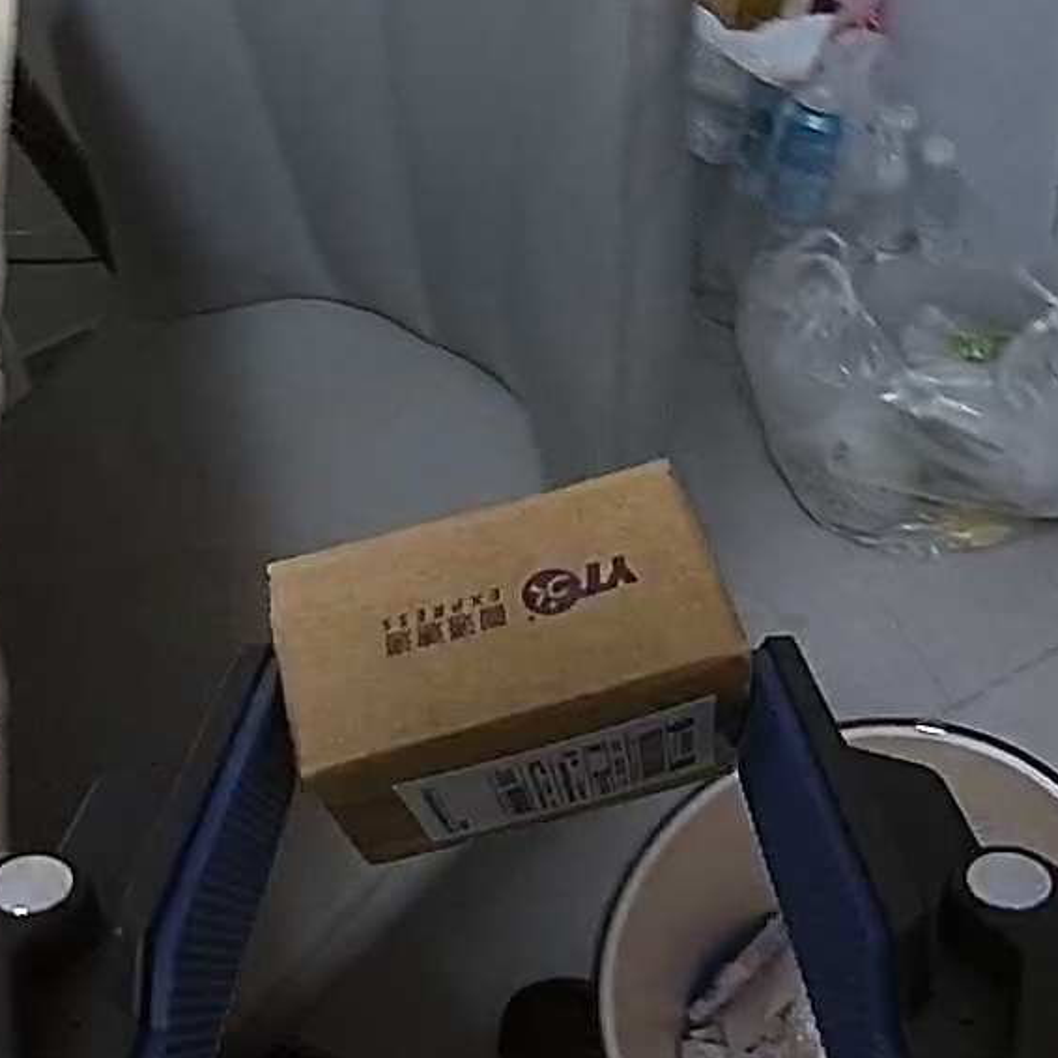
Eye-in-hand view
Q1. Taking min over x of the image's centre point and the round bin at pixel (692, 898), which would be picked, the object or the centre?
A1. The centre

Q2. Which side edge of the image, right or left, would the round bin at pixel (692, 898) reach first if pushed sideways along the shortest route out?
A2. Right

